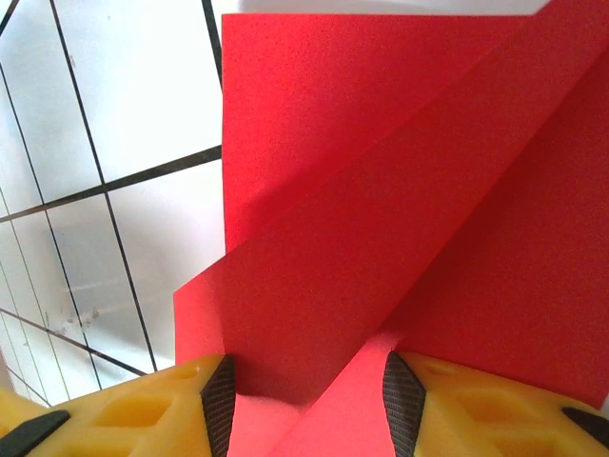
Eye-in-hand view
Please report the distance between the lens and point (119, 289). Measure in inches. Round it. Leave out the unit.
8

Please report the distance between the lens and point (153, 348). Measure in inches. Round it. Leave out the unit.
7

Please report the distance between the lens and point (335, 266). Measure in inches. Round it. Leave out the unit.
3

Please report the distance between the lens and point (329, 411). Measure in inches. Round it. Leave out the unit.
4

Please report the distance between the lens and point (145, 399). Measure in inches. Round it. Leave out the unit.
3

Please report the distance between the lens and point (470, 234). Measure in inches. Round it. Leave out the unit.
3

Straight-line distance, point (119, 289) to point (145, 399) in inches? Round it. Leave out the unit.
6

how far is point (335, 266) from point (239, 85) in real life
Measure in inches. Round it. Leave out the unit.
2

